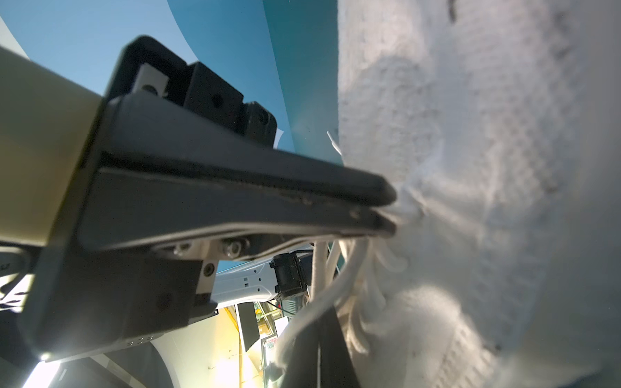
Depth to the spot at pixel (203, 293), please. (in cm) approx. 11.3 cm
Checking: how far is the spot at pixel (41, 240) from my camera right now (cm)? approx. 6.6 cm
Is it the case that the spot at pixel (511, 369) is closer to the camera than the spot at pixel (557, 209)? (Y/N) N
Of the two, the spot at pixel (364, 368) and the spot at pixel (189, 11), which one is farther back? the spot at pixel (189, 11)
